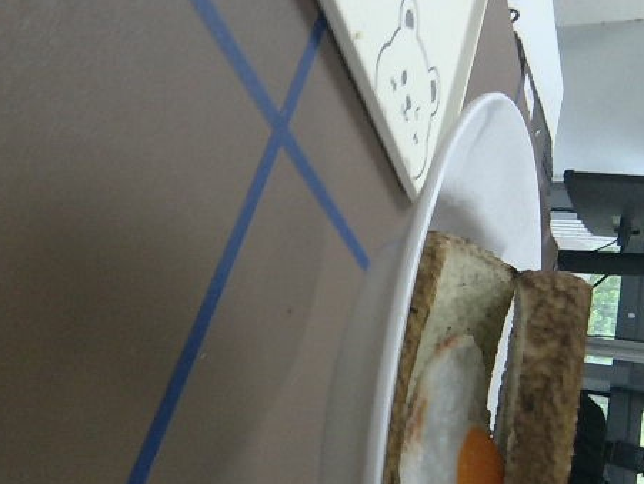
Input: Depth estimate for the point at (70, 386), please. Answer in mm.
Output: 214 millimeters.
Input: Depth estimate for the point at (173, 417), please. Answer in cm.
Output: 26.0 centimeters.
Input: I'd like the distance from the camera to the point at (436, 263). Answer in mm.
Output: 179 millimeters.
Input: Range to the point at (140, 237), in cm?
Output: 23.8 centimeters.
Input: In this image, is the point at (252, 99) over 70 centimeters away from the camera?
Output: No.
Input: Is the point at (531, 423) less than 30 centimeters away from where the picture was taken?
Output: Yes.
